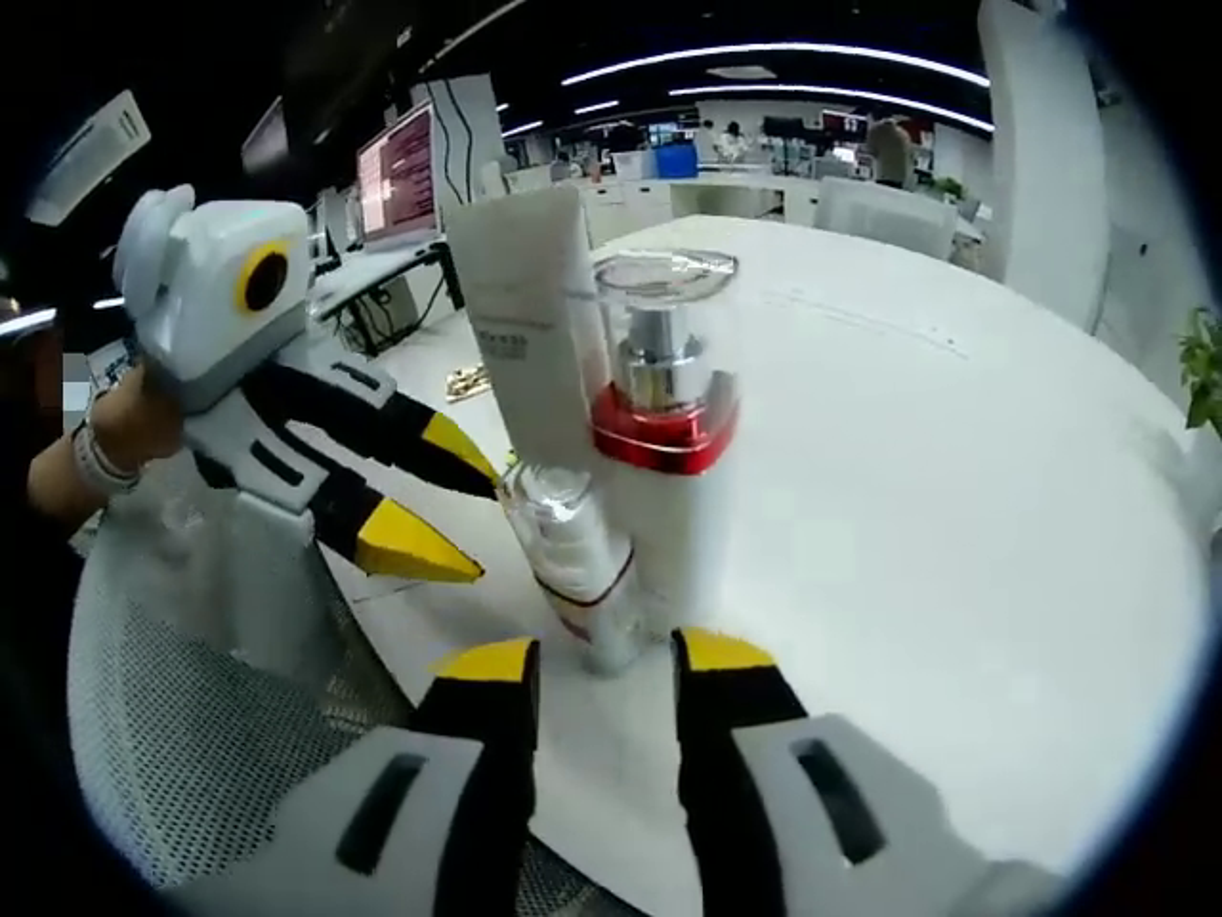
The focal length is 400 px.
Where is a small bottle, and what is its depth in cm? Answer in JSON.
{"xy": [579, 558], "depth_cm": 10.8}
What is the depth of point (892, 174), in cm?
203.8
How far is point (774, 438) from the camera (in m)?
0.274
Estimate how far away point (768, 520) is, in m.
0.223
